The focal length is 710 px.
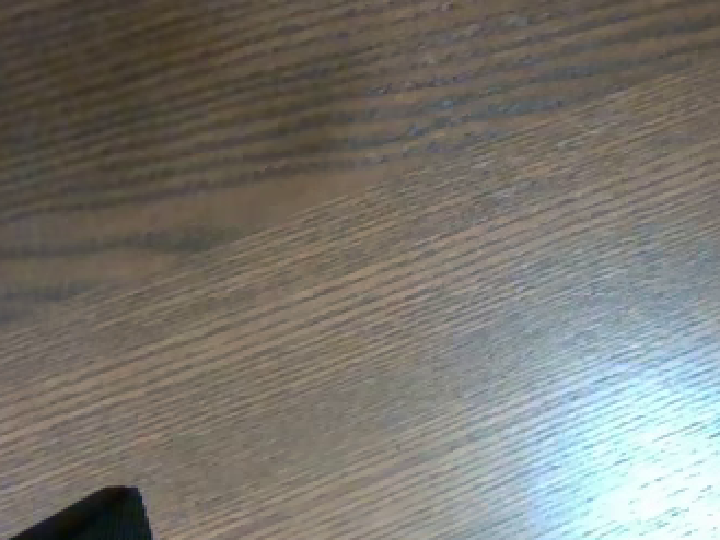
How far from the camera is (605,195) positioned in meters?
0.188

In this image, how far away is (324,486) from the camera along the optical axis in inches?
7.65

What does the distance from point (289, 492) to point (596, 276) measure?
0.101 m

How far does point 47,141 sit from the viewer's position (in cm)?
18.5

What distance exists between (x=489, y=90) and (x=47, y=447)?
0.144 m

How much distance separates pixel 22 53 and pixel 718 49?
0.587ft

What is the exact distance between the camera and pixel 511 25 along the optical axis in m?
0.183

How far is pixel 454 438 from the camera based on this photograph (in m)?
0.194

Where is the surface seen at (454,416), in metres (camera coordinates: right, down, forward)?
(0.026, 0.040, 0.193)

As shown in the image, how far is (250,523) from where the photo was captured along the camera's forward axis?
19.5 cm

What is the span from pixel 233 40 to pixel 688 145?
4.90 inches

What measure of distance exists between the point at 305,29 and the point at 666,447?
0.500 ft

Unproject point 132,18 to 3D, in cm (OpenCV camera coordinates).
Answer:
(-5.4, -6.1, 18.2)

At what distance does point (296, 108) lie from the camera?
0.185m

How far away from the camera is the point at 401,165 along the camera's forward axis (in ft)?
0.612

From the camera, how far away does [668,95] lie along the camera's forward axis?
186mm

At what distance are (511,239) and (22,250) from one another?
12.1cm

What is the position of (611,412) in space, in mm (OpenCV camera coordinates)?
(72, 41, 194)
